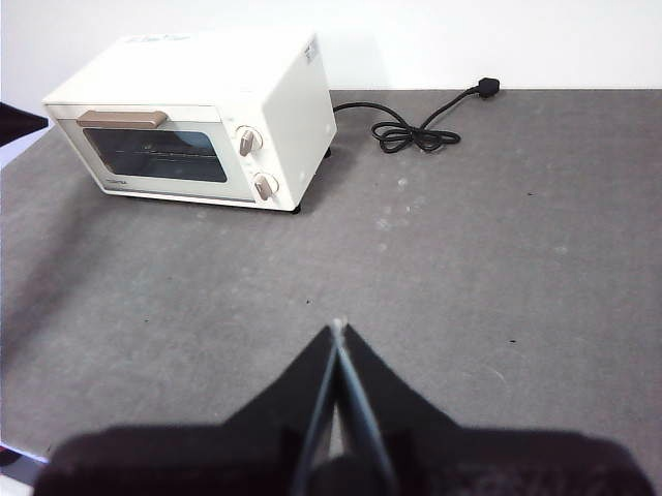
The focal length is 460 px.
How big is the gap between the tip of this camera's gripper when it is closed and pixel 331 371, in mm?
30

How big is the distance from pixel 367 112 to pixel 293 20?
215 millimetres

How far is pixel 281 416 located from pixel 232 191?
0.631 metres

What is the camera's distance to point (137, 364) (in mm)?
573

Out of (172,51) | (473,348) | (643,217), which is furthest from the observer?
(172,51)

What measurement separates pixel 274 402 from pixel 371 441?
1.9 cm

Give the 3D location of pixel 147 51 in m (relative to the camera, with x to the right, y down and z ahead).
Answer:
(-0.294, -0.300, 0.718)

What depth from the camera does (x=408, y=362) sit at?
0.517 meters

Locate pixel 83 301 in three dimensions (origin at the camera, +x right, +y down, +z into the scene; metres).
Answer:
(-0.360, 0.077, 0.659)

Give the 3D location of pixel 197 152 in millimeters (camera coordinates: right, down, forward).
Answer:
(-196, -130, 643)

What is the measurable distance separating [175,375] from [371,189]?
382 mm

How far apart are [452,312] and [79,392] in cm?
45.5

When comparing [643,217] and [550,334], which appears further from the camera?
[643,217]

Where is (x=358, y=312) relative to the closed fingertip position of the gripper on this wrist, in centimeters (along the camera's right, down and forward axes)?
(2.4, 5.5, 43.7)

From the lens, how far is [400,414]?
0.270 feet

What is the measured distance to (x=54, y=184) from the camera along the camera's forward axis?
87.4cm

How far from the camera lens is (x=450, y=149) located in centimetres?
75.6

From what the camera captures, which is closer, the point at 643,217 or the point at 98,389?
the point at 98,389

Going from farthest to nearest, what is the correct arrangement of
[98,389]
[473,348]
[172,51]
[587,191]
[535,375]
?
[172,51], [587,191], [98,389], [473,348], [535,375]

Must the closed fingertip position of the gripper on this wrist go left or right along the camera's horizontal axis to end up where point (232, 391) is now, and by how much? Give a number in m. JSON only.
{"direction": "left", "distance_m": 0.121}

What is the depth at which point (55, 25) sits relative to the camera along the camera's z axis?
3.316ft

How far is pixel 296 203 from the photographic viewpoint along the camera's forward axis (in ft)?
2.220

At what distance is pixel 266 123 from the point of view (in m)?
0.574

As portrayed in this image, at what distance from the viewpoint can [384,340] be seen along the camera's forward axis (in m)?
0.540

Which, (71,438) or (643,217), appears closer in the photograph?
(71,438)

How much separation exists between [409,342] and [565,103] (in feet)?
1.721

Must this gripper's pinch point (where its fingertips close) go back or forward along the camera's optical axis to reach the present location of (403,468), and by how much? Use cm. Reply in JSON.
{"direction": "back", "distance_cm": 7.2}
